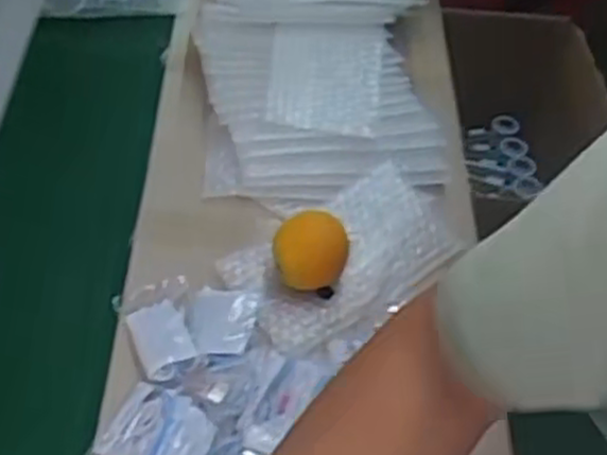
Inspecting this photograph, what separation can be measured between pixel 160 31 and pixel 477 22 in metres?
0.90

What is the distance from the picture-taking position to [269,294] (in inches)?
29.69

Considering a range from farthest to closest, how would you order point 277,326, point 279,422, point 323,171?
point 323,171 → point 277,326 → point 279,422

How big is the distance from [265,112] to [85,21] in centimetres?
29.2

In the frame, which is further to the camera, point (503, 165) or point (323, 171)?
point (503, 165)

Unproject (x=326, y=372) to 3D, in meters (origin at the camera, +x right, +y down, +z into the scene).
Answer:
(0.019, 0.122, 0.680)

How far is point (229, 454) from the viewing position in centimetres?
63.5

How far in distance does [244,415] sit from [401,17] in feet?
1.72

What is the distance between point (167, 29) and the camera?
101.8cm

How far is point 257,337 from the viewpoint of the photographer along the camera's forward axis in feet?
2.34

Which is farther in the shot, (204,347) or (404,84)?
(404,84)

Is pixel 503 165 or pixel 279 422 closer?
pixel 279 422

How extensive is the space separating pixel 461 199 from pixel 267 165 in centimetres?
20.2

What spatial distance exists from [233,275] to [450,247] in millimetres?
217

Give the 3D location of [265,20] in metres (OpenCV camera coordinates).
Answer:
(-0.043, -0.234, 0.905)

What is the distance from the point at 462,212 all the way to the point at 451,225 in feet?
0.07

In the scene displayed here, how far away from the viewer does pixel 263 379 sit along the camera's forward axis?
0.66 metres

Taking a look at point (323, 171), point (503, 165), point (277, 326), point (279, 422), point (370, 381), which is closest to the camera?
point (370, 381)

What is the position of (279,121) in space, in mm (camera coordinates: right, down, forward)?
(-25, -111, 845)

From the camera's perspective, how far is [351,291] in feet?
2.55

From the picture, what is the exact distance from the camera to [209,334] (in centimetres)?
70.7

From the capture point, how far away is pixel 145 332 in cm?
69.5

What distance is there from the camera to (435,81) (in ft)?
3.13
